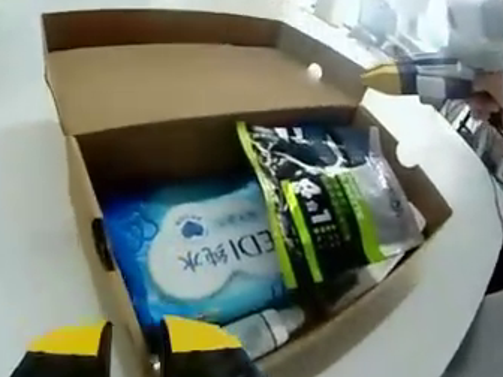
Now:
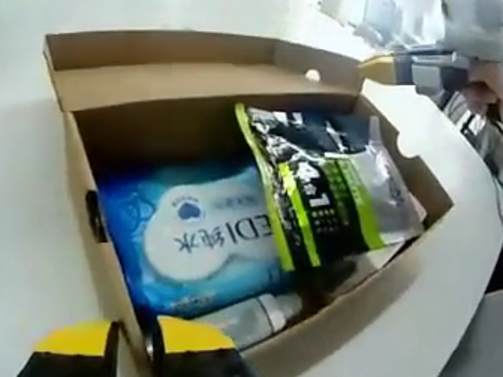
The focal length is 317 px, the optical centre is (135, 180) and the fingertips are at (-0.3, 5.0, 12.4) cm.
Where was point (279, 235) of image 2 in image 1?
[282, 251]
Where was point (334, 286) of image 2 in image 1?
[336, 298]
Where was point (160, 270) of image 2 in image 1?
[165, 289]
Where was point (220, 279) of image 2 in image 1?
[224, 296]
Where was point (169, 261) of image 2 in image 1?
[174, 280]
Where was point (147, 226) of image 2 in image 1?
[151, 246]
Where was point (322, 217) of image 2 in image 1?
[324, 233]
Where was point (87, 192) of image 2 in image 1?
[93, 219]
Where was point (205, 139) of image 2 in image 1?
[206, 157]
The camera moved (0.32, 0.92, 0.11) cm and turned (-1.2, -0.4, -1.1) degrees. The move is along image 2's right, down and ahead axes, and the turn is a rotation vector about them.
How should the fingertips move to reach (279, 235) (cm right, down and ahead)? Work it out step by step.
Match in image 1: (282, 251)
Lens distortion: too large to triangulate
Depth by eye ≈ 16.5 cm
Right of the camera ≈ 8.2 cm
Down from the camera ≈ 3.1 cm
From the fingertips = (right, down, depth) − fingertips = (8.2, 3.1, 16.5) − (-0.3, 5.0, 12.4) = (8.5, -1.9, 4.1) cm
Between the fingers? no
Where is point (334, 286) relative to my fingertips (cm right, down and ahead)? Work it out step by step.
Match in image 1: (336, 298)
Lens distortion: too large to triangulate
Depth by eye ≈ 18.3 cm
Right of the camera ≈ 14.1 cm
Down from the camera ≈ 7.5 cm
From the fingertips = (right, down, depth) − fingertips = (14.1, 7.5, 18.3) − (-0.3, 5.0, 12.4) = (14.4, 2.5, 5.9) cm
Between the fingers? no
